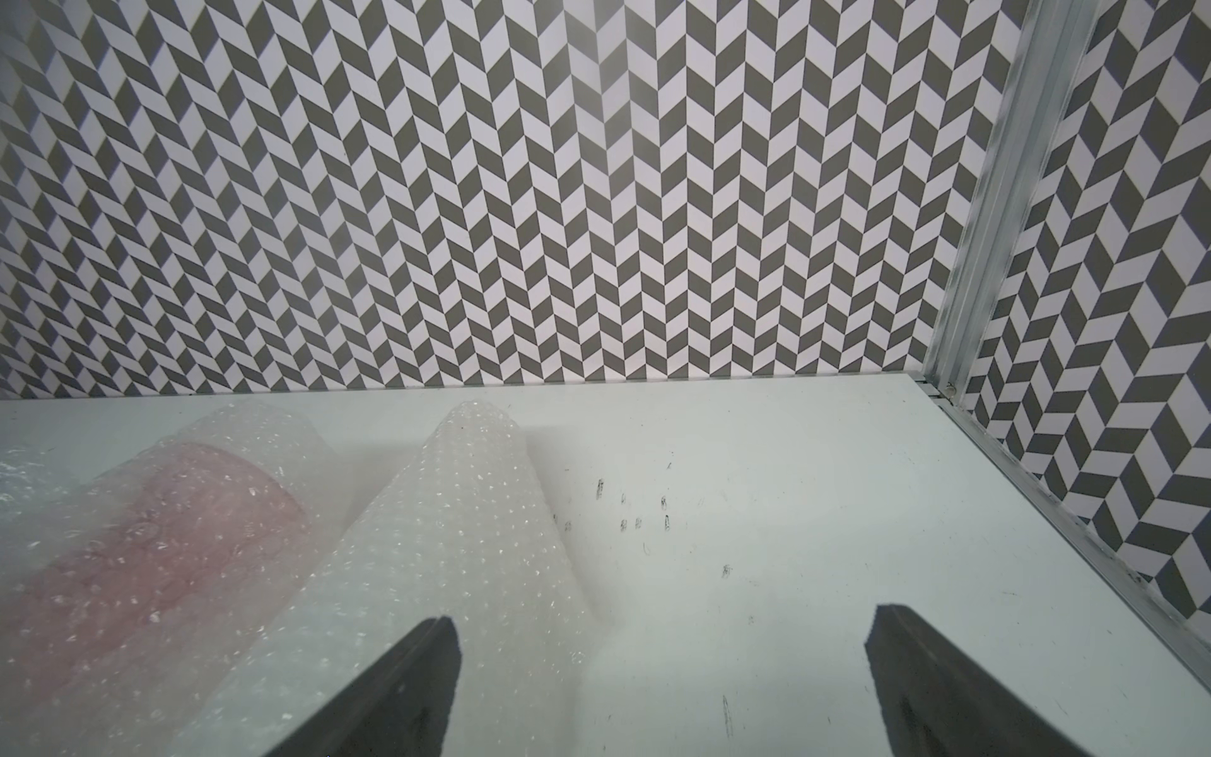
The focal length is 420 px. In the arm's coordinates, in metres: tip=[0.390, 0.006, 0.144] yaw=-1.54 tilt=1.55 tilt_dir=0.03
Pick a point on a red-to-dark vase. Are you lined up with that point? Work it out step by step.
Red-to-dark vase: at (151, 524)
Going straight down, the gripper lands: below the image
Offset right in the image ≈ -0.259 m
Offset up in the image ≈ 0.107 m
Image right, in the arm's axes = (cos(yaw), sin(yaw)) = (cos(-1.54), sin(-1.54)) = (0.031, -1.000)
Image up, in the arm's axes = (-sin(yaw), cos(yaw)) = (1.000, 0.031)
Move = offset right × image right + offset up × image up = -0.259 × (0.031, -1.000) + 0.107 × (1.000, 0.031) = (0.099, 0.262) m
Goal = tip + move = (0.390, 0.006) + (0.099, 0.262) = (0.489, 0.268) m
Length of the move = √(0.099² + 0.262²) = 0.280 m
Lined up (within 0.02 m)? 0.280 ≥ 0.02, so no
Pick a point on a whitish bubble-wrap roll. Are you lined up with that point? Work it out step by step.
Whitish bubble-wrap roll: at (472, 511)
Going straight down, the gripper lands: below the image
Offset right in the image ≈ -0.082 m
Offset up in the image ≈ 0.106 m
Image right, in the arm's axes = (cos(yaw), sin(yaw)) = (cos(-1.54), sin(-1.54)) = (0.031, -1.000)
Image up, in the arm's axes = (-sin(yaw), cos(yaw)) = (1.000, 0.031)
Move = offset right × image right + offset up × image up = -0.082 × (0.031, -1.000) + 0.106 × (1.000, 0.031) = (0.103, 0.085) m
Goal = tip + move = (0.390, 0.006) + (0.103, 0.085) = (0.493, 0.091) m
Length of the move = √(0.103² + 0.085²) = 0.134 m
Lined up (within 0.02 m)? 0.134 ≥ 0.02, so no
